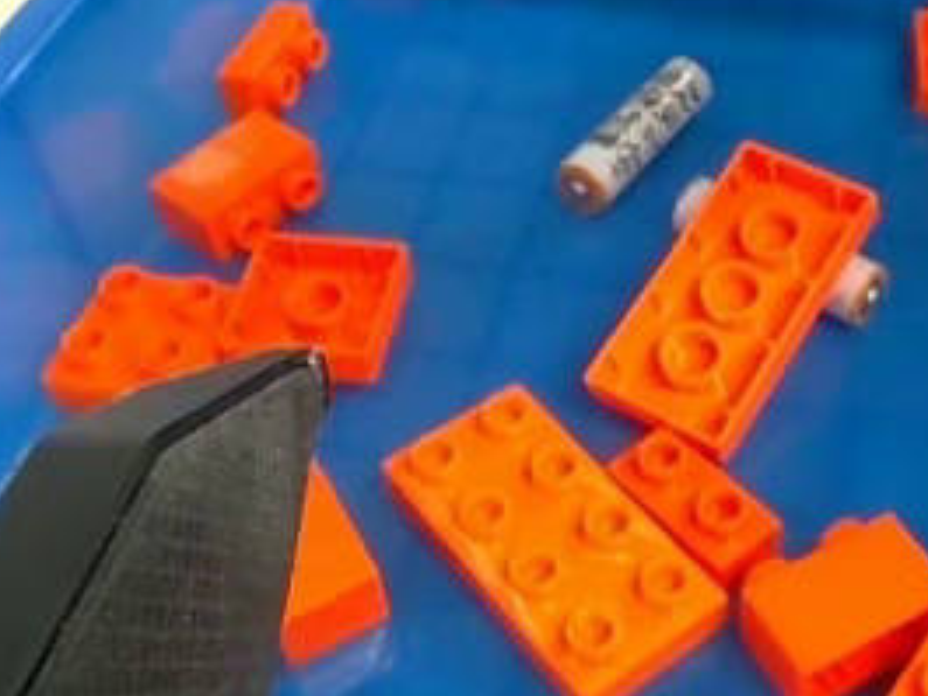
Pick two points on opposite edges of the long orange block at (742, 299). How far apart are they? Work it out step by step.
Physical size ≈ 3.2 cm
Endpoints: (670, 253), (803, 338)
Size in the image = √((803 - 670)² + (338 - 253)²) = 158 px
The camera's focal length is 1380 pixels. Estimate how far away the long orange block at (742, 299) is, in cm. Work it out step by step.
Depth = focal length × physical size / size in the image = 1380 × 3.2 / 158 = 27.9 cm
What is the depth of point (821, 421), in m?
0.266
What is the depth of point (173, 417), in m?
0.079
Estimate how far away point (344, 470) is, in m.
0.256
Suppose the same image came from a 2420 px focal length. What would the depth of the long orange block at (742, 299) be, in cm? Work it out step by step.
Depth = focal length × physical size / size in the image = 2420 × 3.2 / 158 = 49.0 cm
